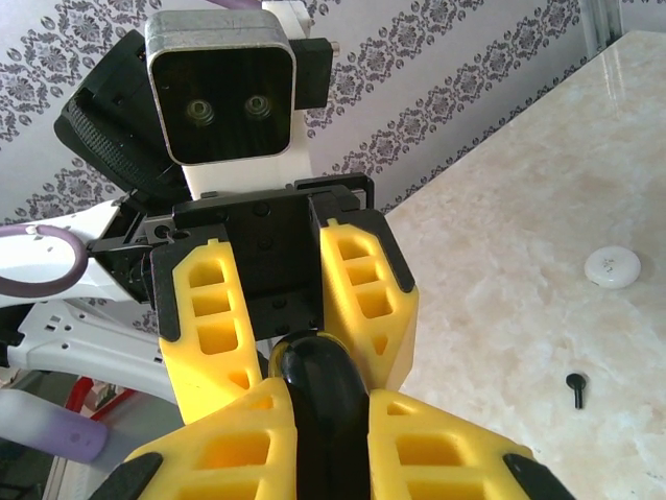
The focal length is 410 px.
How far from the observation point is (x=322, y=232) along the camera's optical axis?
0.144 meters

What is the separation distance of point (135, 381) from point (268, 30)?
40.0 centimetres

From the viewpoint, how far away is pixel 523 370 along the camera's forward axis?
42.7cm

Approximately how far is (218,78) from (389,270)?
0.259ft

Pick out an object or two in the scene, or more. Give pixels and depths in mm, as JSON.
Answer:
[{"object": "white round case", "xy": [612, 267], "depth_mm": 420}]

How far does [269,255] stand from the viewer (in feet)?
0.549

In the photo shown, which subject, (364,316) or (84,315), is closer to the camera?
(364,316)

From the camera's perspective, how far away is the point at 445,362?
0.481 meters

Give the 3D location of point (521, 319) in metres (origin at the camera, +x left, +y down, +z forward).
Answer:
(-0.214, 0.079, 0.462)

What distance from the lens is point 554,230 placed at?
511 millimetres

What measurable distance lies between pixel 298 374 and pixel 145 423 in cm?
73.3

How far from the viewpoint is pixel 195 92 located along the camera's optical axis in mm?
121

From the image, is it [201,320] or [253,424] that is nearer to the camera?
[253,424]

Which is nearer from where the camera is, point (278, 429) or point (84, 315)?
point (278, 429)

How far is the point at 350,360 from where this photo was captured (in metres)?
0.093

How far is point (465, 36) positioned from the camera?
666mm

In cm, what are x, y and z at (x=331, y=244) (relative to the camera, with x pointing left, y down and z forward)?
(0.1, -0.2, 14.0)

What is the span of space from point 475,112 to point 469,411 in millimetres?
537
